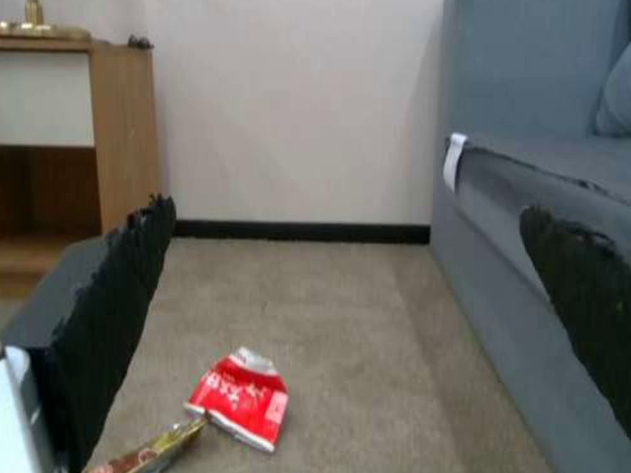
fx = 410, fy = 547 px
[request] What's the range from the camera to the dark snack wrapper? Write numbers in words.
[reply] Fifty-five centimetres
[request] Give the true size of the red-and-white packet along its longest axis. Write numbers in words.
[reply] Fifteen centimetres
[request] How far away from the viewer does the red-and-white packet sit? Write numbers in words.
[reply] Sixty-four centimetres
